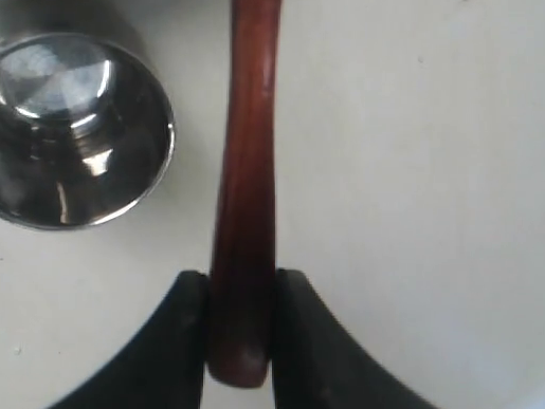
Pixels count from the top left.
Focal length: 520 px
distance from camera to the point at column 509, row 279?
0.451 meters
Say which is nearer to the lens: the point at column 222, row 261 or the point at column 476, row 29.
the point at column 222, row 261
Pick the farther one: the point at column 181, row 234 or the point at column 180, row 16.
the point at column 181, row 234
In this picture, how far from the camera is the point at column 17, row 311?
0.273 meters
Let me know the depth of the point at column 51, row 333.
0.289 meters
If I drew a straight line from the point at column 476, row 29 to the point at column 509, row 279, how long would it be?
0.234 meters
